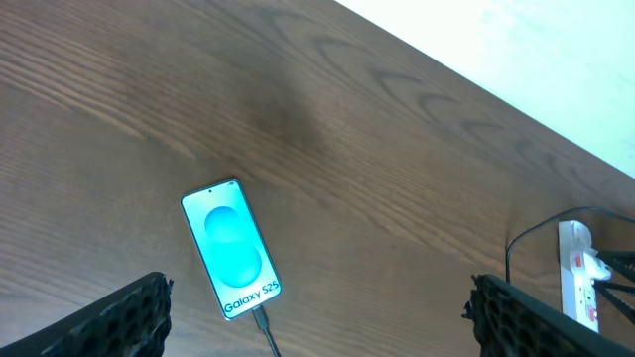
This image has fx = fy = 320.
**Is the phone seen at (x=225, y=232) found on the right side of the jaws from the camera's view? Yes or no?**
No

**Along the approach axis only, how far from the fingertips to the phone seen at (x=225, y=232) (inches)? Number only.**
9.0

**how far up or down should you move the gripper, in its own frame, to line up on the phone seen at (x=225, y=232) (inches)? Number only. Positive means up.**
-5.6

